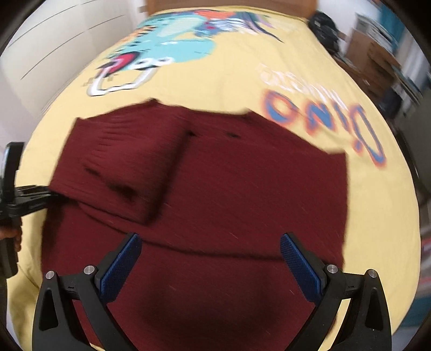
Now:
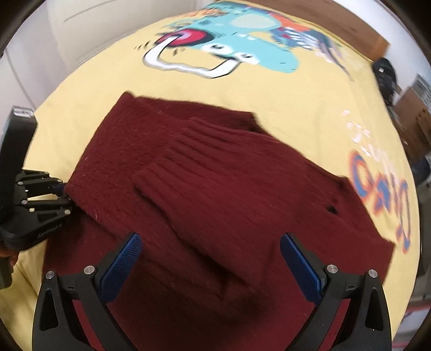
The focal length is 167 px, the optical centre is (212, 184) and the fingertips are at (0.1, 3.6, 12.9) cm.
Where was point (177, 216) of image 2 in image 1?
[105, 171]
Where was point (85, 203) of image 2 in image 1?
[58, 188]
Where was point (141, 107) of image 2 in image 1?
[85, 124]
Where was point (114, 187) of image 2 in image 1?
[73, 172]
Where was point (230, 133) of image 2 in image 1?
[134, 115]
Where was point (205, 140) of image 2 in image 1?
[117, 124]
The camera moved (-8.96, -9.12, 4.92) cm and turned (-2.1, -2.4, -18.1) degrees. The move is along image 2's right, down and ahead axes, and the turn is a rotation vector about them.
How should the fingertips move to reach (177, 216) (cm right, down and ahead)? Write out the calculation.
Match in image 1: (105, 171)
Lens distortion: too large to triangulate
Depth: about 12.6 cm
Right of the camera = (x - centre x) * depth / focal length = (177 - 212) * 12.6 / 167 = -2.6 cm
Down from the camera = (y - centre y) * depth / focal length = (216 - 184) * 12.6 / 167 = 2.4 cm
Offset = (right, down, depth) - fingertips = (-2.6, 2.4, 12.6) - (0.1, 3.6, 12.9) = (-2.7, -1.2, -0.3) cm
Between the fingers? maybe
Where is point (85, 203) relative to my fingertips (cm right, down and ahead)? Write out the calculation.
Match in image 1: (58, 188)
Lens distortion: too large to triangulate
Depth: about 12.0 cm
Right of the camera: about -11.8 cm
Down from the camera: about 1.7 cm
Offset = (right, down, depth) - fingertips = (-11.8, 1.7, 12.0) - (0.1, 3.6, 12.9) = (-11.9, -1.9, -0.9) cm
Between the fingers? no
